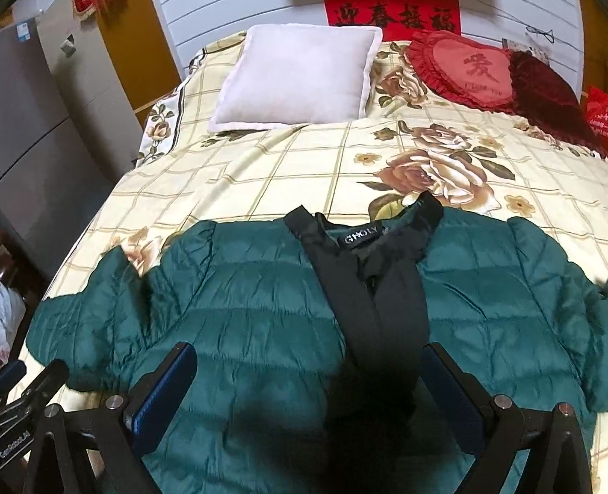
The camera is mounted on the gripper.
Q1. Do you have the dark green quilted jacket in sight?
A1. Yes

Q2. Camera distance of the white pillow near x=302, y=77?
A2. 56.8 cm

Q3. Distance of pixel x=178, y=259 from the lens?
A3. 28.2 cm

Q4. Find the cream checked floral cover. Give the pixel, then the depth in centimeters.
A4. x=302, y=171, 42.3 cm

Q5. Pixel x=407, y=236 from pixel x=199, y=347, distance?
A5. 21.7 cm

